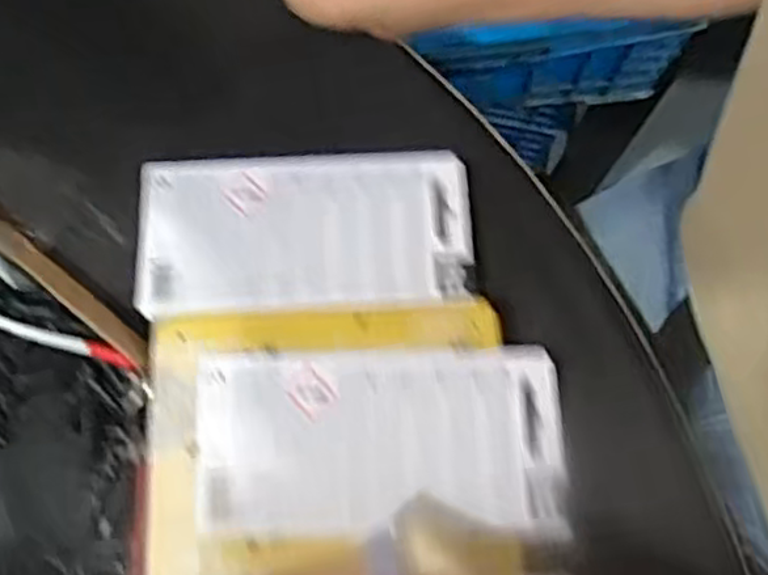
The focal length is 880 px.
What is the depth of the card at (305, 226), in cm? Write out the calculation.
Opposite edges: (137, 243), (471, 228)
True span ≈ 16.9 cm
Apparent span = √((471 - 137)² + (243 - 228)²) = 334 px
Distance from the camera = focal length · true span / apparent span = 880 · 16.9 / 334 = 44.5 cm
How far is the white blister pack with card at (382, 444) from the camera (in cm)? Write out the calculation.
Opposite edges: (196, 455), (565, 446)
True span ≈ 16.5 cm
Apparent span = √((565 - 196)² + (455 - 446)²) = 369 px
Distance from the camera = focal length · true span / apparent span = 880 · 16.5 / 369 = 39.3 cm
